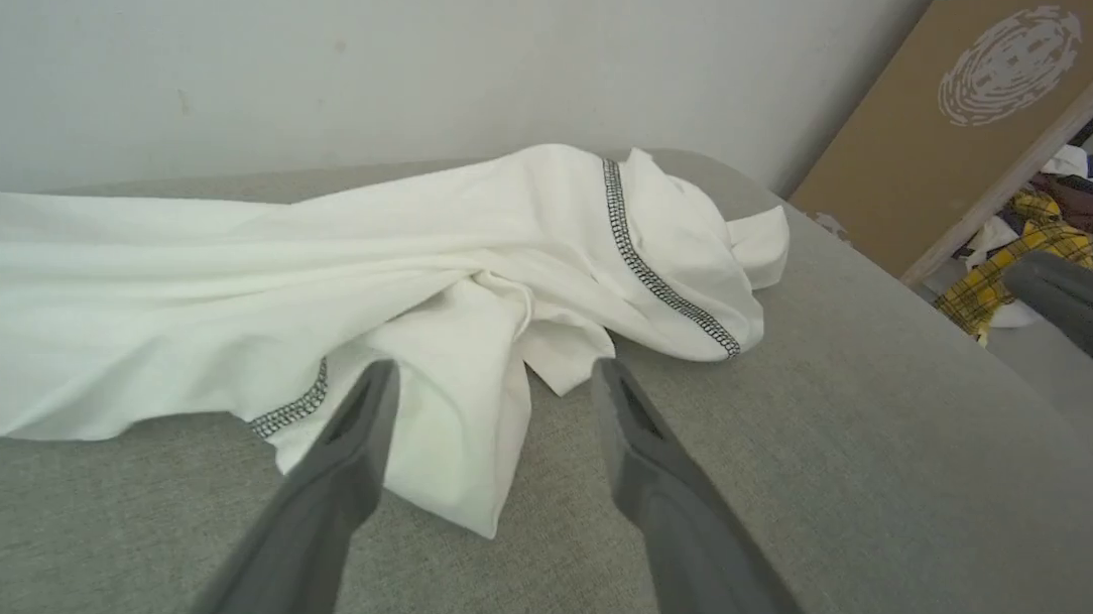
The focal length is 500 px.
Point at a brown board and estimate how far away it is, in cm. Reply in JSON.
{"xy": [971, 102], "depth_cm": 63.8}
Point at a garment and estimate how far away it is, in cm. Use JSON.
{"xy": [275, 282], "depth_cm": 18.4}
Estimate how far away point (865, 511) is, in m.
0.238
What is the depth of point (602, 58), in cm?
52.2
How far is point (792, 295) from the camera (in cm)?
36.9
